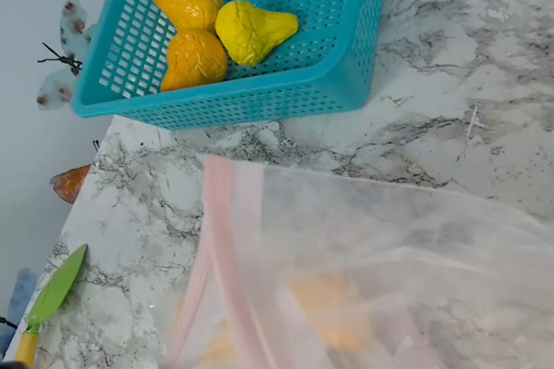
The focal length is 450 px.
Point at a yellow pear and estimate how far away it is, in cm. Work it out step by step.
Pixel: (254, 30)
Opposite edges: (215, 25), (281, 44)
Apparent size = √((281 − 215)² + (44 − 25)²) = 69 px
Real size ≈ 7.1 cm
Distance = focal length × real size / apparent size = 450 × 7.1 / 69 = 46.3 cm
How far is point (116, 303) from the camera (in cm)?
51.6
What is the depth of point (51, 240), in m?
0.668
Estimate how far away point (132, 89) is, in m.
0.537
